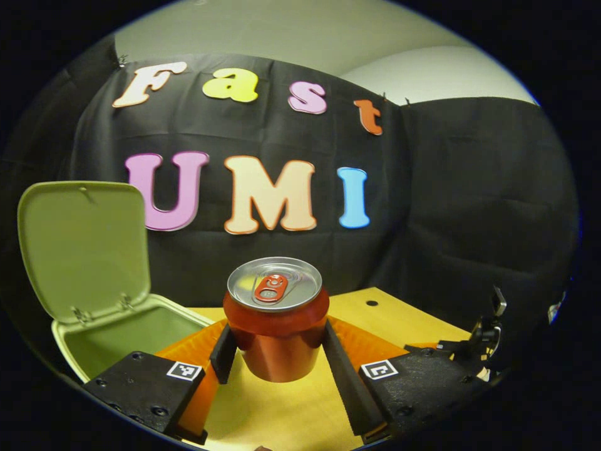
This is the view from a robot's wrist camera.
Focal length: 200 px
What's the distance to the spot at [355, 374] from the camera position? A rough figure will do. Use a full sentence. The range from the camera to the spot at [355, 374] is 6cm.
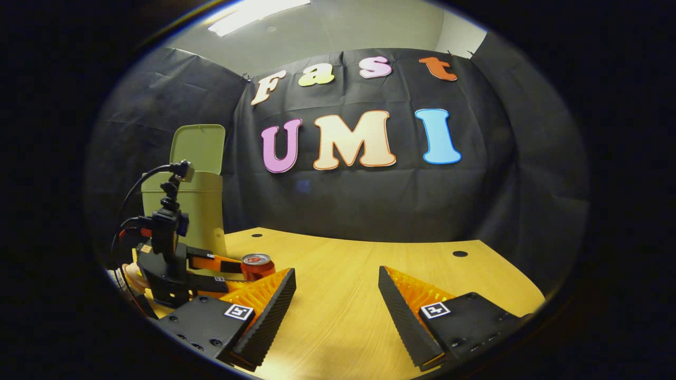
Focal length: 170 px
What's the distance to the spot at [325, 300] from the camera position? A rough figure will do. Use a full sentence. The range from the camera to the spot at [325, 300] is 27cm.
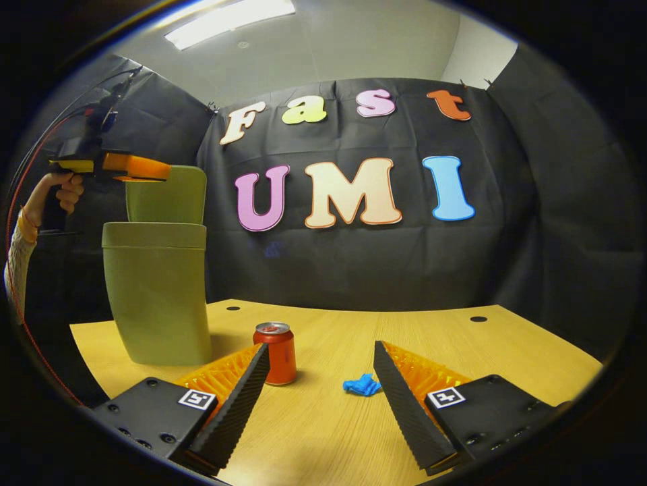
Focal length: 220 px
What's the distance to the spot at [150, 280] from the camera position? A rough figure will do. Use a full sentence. The range from the camera to the spot at [150, 280] is 25cm.
